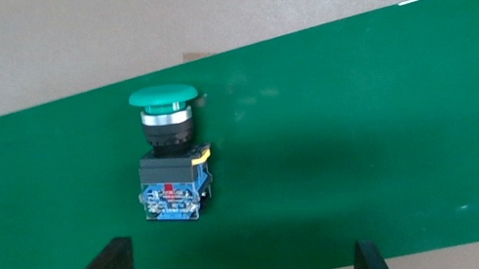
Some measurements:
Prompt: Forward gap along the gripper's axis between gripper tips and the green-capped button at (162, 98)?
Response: 61 mm

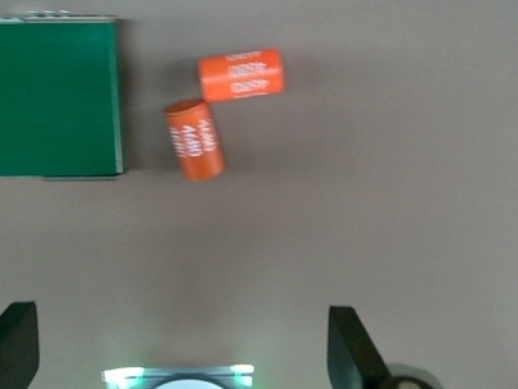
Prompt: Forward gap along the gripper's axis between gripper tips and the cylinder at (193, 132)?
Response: 355 mm

